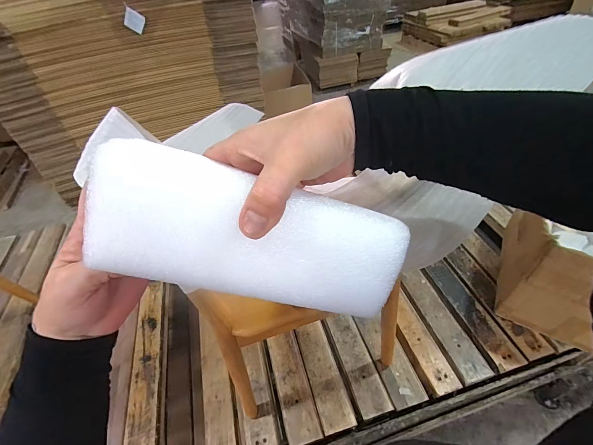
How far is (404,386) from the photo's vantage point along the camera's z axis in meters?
0.846

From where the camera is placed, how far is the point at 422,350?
0.902 m

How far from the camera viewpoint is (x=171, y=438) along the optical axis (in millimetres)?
1119

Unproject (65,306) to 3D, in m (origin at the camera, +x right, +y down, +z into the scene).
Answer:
(-0.158, 0.057, 0.206)

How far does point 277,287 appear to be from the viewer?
205mm

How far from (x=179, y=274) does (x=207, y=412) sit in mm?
826

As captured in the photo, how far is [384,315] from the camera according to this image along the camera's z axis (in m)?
0.730

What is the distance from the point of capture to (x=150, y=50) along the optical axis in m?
1.947

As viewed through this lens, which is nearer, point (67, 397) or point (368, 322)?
point (67, 397)

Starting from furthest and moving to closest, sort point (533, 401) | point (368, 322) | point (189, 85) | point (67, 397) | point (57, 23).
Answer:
point (189, 85)
point (57, 23)
point (533, 401)
point (368, 322)
point (67, 397)

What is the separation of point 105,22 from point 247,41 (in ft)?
2.782

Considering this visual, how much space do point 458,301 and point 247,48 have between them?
6.687 ft

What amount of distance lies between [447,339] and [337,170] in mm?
908

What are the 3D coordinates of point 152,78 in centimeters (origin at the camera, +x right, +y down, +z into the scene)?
(-97.6, -97.6, 204.9)

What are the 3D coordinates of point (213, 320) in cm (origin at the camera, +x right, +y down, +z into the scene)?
(-14.7, 17.4, 53.3)

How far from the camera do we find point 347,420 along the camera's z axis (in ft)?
2.601

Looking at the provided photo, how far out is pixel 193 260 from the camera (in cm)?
18.8

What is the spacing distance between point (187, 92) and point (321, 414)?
216.9cm

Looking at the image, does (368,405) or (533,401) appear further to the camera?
(533,401)

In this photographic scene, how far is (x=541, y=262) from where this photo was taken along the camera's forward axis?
2.528 feet

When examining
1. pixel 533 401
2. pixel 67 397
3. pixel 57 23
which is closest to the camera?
pixel 67 397

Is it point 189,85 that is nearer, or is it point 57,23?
point 57,23

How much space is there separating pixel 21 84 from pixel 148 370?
192.0 centimetres
